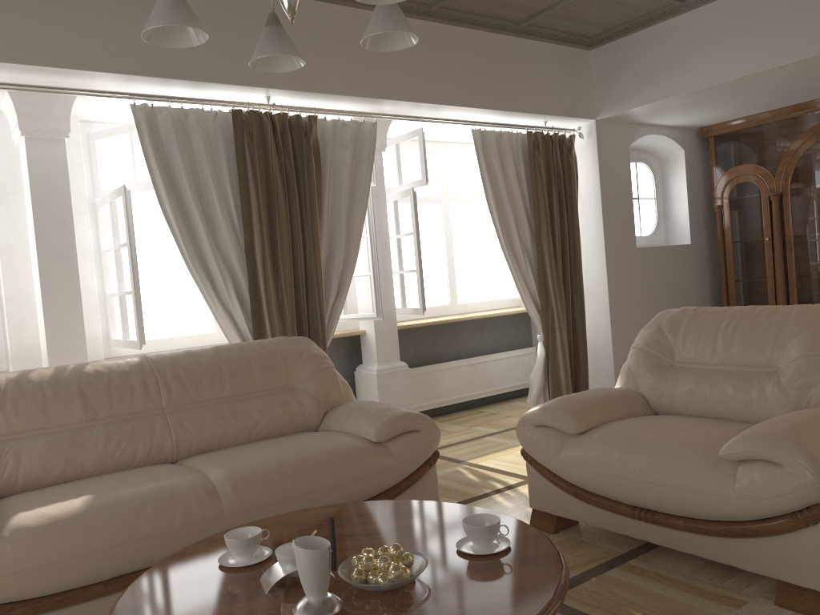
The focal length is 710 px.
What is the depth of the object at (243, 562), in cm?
200.2
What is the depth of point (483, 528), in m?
1.899
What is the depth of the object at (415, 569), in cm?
177.9
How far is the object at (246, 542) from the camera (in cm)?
200.5
